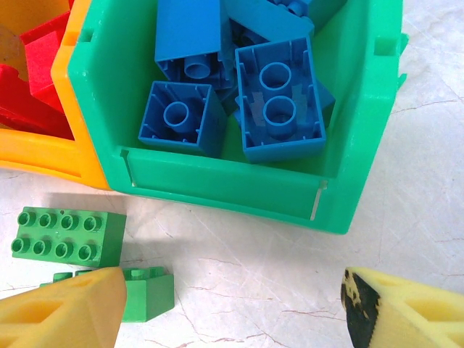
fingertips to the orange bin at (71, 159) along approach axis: 3 in
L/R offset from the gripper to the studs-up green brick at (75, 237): 4 in left
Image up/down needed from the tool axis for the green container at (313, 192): up
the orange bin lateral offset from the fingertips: 3 in left
